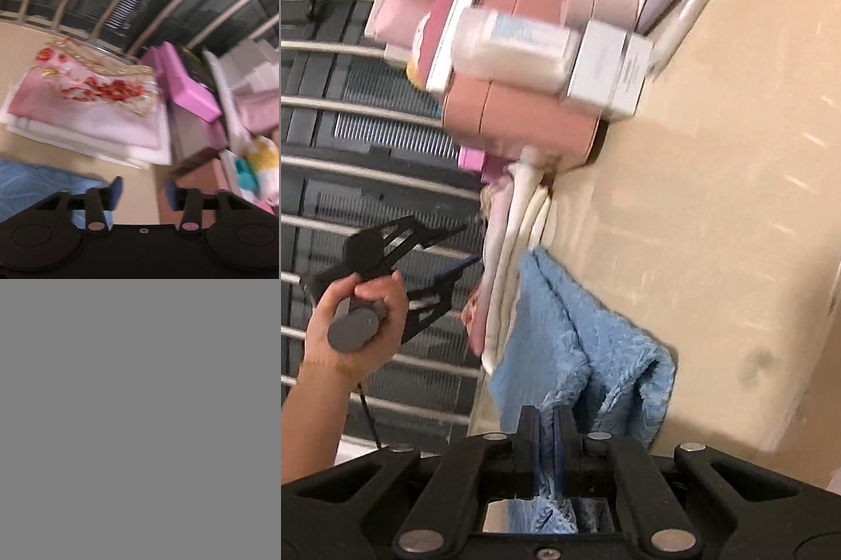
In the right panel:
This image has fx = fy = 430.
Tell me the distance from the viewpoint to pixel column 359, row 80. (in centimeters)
Approx. 77.9 centimeters.
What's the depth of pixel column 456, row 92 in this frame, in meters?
Approx. 0.303 meters.
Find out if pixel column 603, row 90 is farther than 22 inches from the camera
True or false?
False.
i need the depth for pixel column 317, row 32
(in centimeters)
Approx. 74.4 centimeters.
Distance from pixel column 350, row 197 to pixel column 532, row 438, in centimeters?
Approx. 93.0 centimeters.
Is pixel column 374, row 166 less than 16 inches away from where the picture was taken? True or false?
False.
